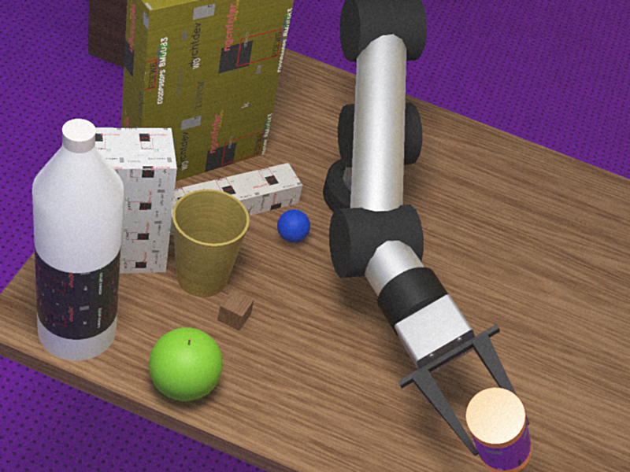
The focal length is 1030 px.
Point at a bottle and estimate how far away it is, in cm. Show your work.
Pixel: (77, 246)
Endpoints: (34, 239), (120, 239)
Apparent size = 120 - 34 = 86 px
Real size ≈ 8.5 cm
Depth = focal length × real size / apparent size = 1030 × 8.5 / 86 = 101.8 cm
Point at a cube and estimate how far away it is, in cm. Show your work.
Pixel: (235, 310)
Endpoints: (227, 325), (243, 294)
Apparent size = √((243 - 227)² + (325 - 294)²) = 35 px
Real size ≈ 4.1 cm
Depth = focal length × real size / apparent size = 1030 × 4.1 / 35 = 120.7 cm
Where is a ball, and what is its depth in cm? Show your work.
Pixel: (294, 226)
Endpoints: (277, 225), (309, 225)
Apparent size = 309 - 277 = 32 px
Real size ≈ 4.1 cm
Depth = focal length × real size / apparent size = 1030 × 4.1 / 32 = 132.0 cm
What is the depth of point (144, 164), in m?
1.123
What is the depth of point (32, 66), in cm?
257.2
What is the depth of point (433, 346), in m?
1.074
